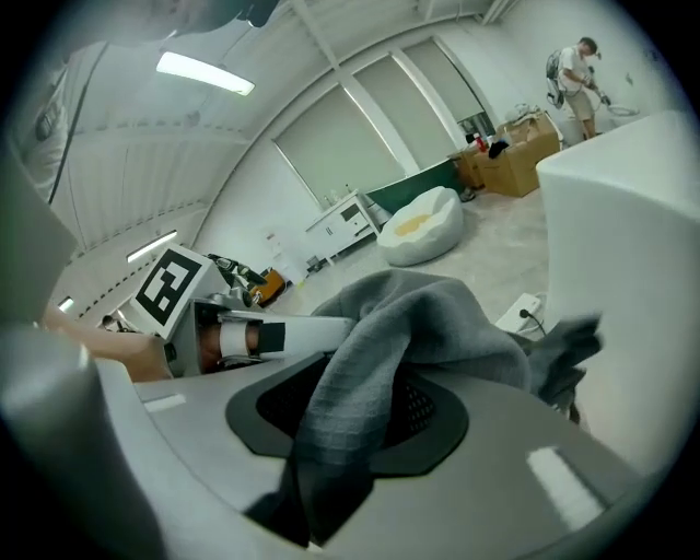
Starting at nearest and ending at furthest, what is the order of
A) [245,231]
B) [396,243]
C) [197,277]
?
1. [197,277]
2. [396,243]
3. [245,231]

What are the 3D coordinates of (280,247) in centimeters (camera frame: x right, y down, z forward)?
(-139.1, -48.9, 308.5)

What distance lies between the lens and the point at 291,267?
3.119 m

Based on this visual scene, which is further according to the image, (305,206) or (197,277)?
(305,206)

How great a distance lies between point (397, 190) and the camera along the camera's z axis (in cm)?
187.6

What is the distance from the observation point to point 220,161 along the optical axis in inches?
82.59

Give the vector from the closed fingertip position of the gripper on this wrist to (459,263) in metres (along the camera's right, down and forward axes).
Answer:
(0.716, -0.115, 0.859)

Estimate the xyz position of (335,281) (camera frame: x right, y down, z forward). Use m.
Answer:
(-0.206, 0.116, 2.107)

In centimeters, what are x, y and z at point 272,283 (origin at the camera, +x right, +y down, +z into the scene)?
(-173.5, 25.0, 345.1)

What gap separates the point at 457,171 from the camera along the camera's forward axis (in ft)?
5.718

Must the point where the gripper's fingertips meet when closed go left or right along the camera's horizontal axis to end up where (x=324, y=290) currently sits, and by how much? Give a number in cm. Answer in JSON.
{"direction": "left", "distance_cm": 33.8}

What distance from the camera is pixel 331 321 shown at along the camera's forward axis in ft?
0.373

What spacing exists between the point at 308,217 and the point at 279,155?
1.226 m

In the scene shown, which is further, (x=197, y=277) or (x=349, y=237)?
(x=349, y=237)

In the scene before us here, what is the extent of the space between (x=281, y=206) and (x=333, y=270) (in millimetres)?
1577

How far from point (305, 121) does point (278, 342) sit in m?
3.343

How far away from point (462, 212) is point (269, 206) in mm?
3052

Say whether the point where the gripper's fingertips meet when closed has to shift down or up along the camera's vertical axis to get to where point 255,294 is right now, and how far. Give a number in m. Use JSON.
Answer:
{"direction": "down", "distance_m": 0.433}

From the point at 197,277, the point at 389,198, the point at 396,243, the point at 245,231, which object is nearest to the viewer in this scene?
the point at 197,277

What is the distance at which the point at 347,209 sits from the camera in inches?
88.78

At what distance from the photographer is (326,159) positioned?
2411 millimetres

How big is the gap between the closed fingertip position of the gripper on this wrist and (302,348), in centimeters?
2.6

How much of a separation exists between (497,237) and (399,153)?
6.771ft

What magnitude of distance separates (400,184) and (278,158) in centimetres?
217.1

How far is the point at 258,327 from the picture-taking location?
0.102 metres

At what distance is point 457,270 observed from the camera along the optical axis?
923 millimetres

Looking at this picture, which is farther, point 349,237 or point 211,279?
point 349,237
